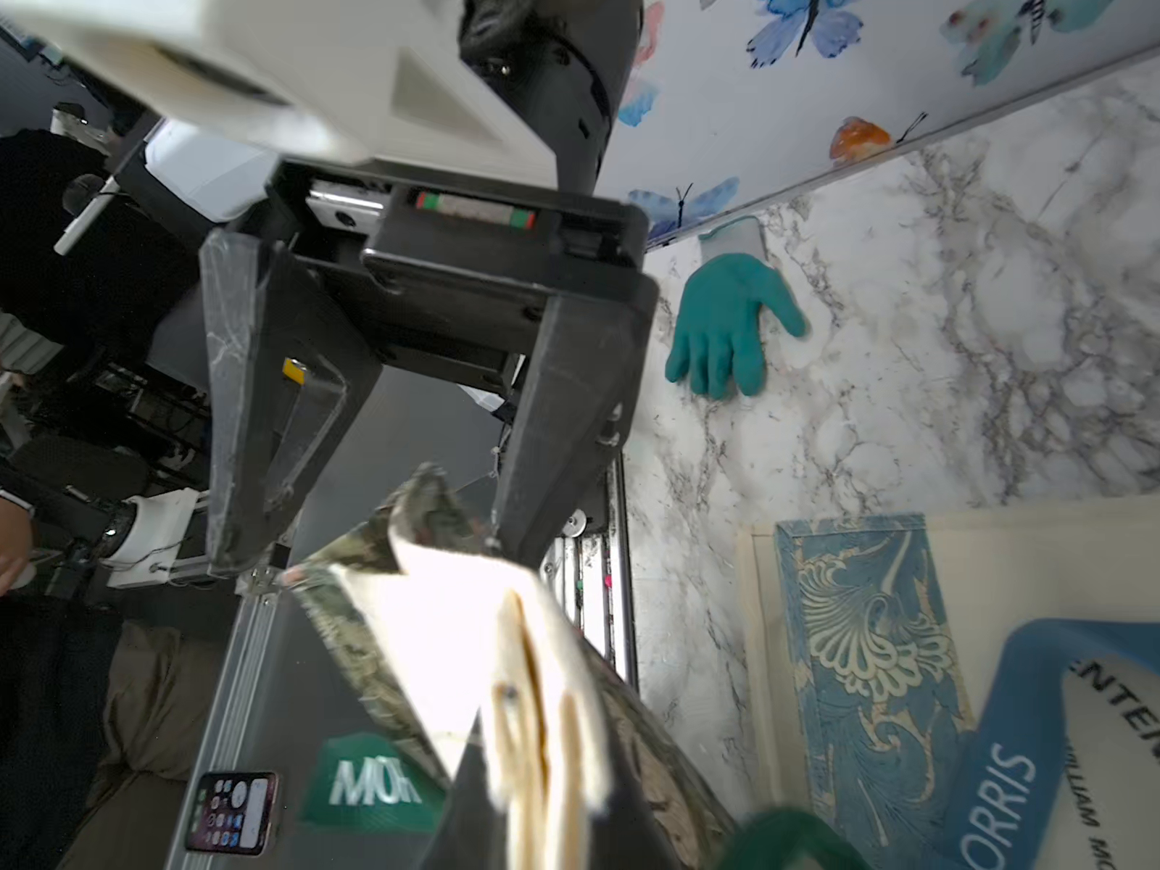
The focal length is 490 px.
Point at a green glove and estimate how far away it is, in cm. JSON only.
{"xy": [736, 282], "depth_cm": 52.8}
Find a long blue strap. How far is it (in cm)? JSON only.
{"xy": [1016, 753], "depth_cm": 29.0}
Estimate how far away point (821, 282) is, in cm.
50.1
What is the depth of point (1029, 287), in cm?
40.8
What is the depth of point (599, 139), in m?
0.135
